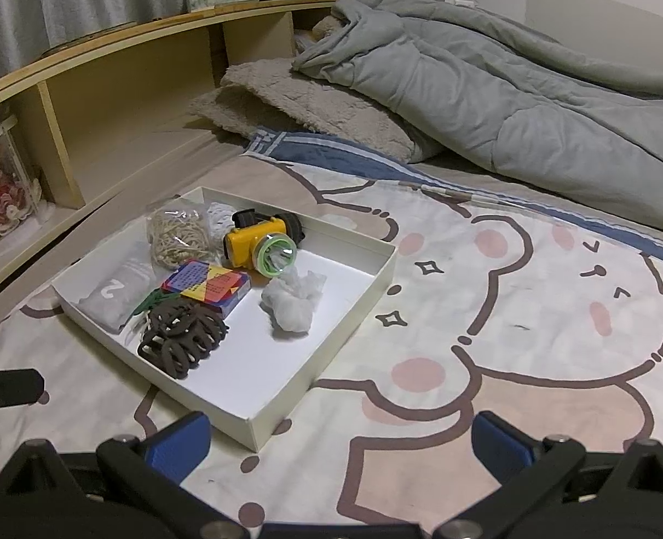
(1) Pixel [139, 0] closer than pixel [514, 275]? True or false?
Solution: False.
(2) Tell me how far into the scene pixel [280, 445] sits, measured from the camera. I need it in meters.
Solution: 0.30
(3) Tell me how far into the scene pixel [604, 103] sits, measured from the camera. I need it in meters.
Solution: 0.63
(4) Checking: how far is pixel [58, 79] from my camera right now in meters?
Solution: 0.70
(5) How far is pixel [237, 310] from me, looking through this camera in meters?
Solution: 0.44
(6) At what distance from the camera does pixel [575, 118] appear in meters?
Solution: 0.63
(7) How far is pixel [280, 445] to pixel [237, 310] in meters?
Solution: 0.17
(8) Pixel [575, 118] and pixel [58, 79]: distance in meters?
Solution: 1.07
